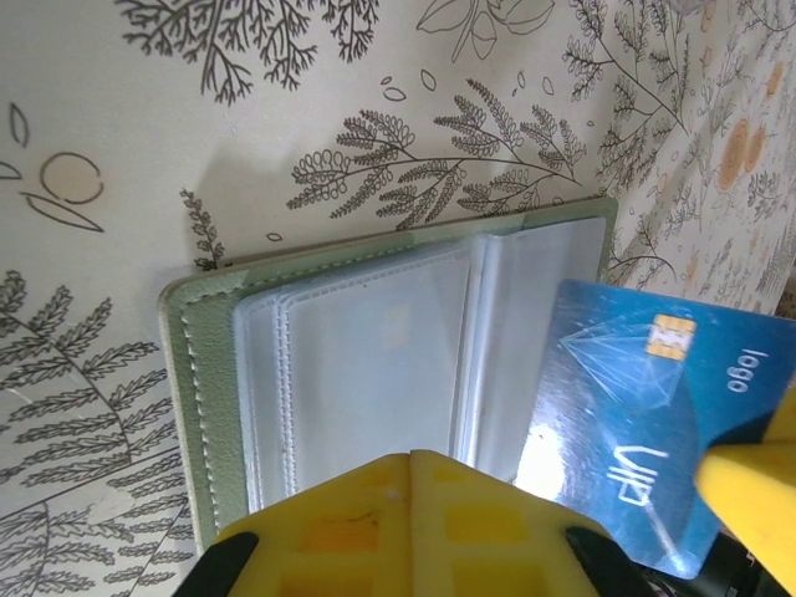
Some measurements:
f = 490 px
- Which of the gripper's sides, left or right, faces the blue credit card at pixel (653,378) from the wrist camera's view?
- right
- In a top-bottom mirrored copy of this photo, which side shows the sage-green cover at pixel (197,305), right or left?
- left
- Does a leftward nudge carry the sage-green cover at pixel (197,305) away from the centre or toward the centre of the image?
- away from the centre
